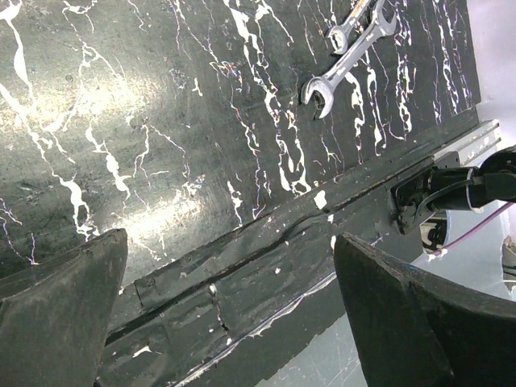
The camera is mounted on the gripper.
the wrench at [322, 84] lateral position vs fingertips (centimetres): right 10.0
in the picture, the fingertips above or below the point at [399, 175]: below
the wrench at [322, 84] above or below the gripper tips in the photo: above
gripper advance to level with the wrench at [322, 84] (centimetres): 26.1
